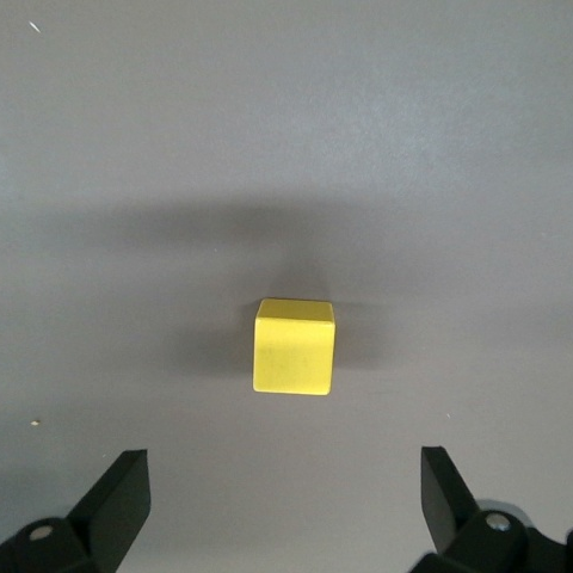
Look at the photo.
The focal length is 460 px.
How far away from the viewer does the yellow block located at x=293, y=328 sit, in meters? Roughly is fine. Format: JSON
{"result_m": 0.29}

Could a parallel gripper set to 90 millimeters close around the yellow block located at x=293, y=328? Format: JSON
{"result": true}

